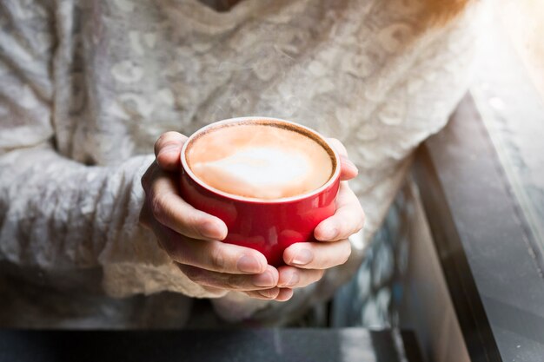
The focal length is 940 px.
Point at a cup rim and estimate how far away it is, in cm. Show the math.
Pixel: (253, 199)
Edges: (180, 155), (340, 169)
Size in pixels = sqrt((340 - 180)^2 + (169 - 155)^2) = 161 px
Physical size ≈ 10.5 cm
Depth = focal length * physical size / size in pixels = 940 * 10.5 / 161 = 61.3 cm
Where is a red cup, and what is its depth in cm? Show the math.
Pixel: (264, 213)
Edges: (181, 185), (332, 214)
Size in pixels = sqrt((332 - 181)^2 + (214 - 185)^2) = 154 px
Physical size ≈ 10.0 cm
Depth = focal length * physical size / size in pixels = 940 * 10.0 / 154 = 61.0 cm
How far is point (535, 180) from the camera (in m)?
0.829
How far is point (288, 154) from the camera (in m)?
0.649
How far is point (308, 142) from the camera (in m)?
0.656
